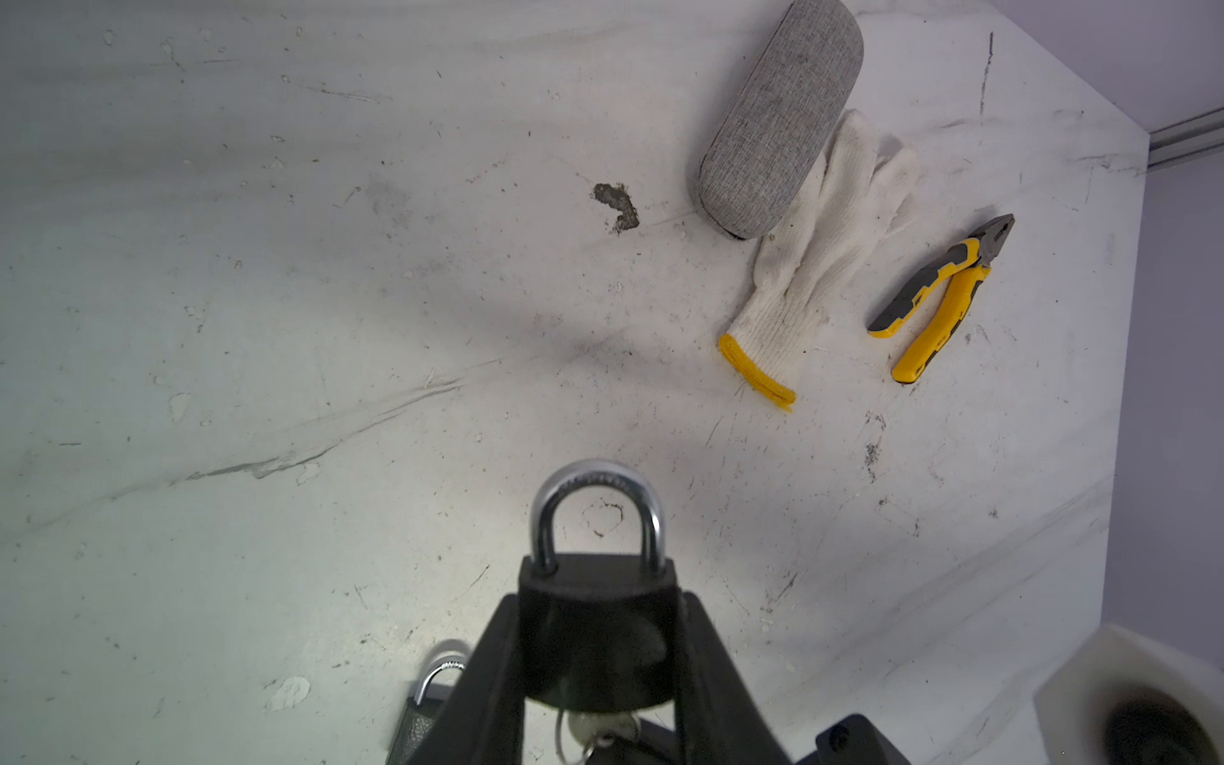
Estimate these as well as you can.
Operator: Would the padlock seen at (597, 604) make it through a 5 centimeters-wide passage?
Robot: Yes
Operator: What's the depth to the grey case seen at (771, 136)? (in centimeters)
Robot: 24.4 centimeters
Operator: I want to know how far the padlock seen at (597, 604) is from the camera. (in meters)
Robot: 0.081 meters
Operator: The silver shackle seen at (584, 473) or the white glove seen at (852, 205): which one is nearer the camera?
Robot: The silver shackle
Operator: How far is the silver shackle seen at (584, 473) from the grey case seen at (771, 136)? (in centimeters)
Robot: 23.9 centimeters
